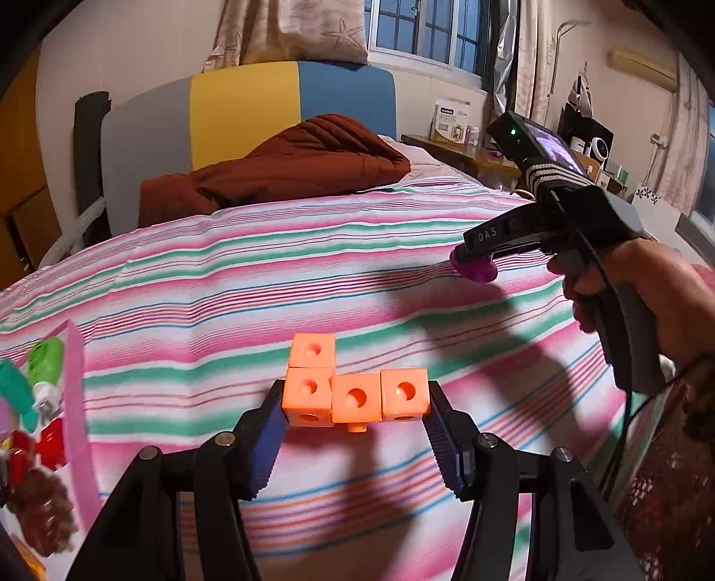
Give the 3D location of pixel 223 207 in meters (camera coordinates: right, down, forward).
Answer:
(-0.223, -0.177, 0.404)

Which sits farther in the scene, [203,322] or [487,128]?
[203,322]

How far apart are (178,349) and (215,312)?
4.8 centimetres

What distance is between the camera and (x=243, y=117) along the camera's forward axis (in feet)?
2.240

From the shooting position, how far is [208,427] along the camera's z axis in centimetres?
14.7

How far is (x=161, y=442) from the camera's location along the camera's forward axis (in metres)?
0.131

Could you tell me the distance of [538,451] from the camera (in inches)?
5.50

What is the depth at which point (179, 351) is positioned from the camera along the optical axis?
0.189m

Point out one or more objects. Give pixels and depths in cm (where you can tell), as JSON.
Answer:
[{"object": "rust-brown quilt", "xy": [286, 165], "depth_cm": 40.7}, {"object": "pink-rimmed tray", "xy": [74, 402]}]

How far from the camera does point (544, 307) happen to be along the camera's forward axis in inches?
10.38

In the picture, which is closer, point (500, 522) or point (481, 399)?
point (500, 522)

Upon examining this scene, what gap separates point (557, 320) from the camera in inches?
9.68

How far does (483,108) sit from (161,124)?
1.670m

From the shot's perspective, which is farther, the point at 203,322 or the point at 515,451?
the point at 203,322

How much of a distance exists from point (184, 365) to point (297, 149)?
53.6 centimetres

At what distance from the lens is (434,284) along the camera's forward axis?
10.80 inches

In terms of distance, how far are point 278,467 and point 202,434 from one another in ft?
0.186

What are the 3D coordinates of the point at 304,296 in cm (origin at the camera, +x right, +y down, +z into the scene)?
(-4.5, -1.4, 24.2)
